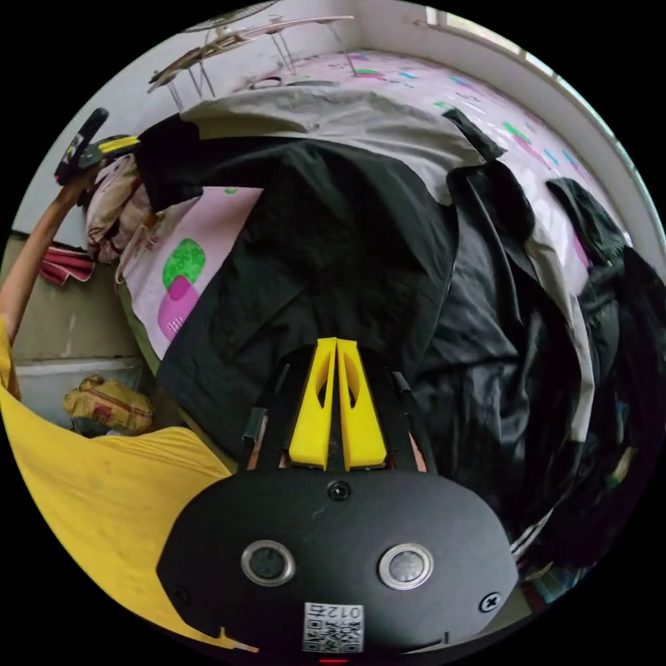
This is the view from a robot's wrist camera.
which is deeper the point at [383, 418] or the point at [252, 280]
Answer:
The point at [252, 280]
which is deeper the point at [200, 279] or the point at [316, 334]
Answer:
The point at [200, 279]
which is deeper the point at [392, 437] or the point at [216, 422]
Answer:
The point at [216, 422]
